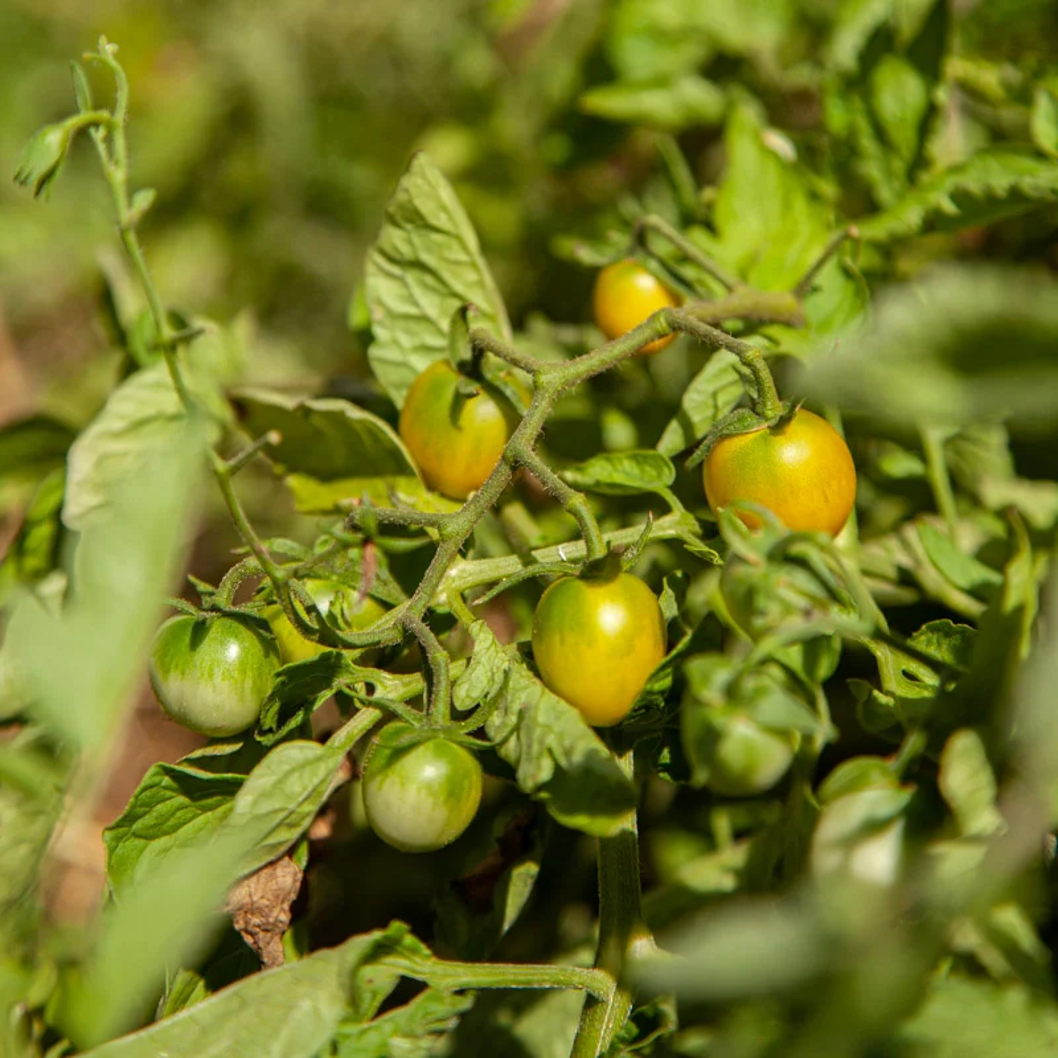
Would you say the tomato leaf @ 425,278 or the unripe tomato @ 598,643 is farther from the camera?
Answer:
The tomato leaf, it's more distant.
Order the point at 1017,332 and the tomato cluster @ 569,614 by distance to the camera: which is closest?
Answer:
I'd say the point at 1017,332.
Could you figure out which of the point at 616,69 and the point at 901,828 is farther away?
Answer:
the point at 616,69
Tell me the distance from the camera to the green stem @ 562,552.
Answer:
Maybe 29.9 cm.
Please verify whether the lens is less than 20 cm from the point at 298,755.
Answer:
No
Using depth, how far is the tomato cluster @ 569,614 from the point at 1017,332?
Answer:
About 9.6 cm apart.
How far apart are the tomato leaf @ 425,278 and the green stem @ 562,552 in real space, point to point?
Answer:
7.9 cm
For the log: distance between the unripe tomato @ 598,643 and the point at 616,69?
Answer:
I'd say 20.9 cm.
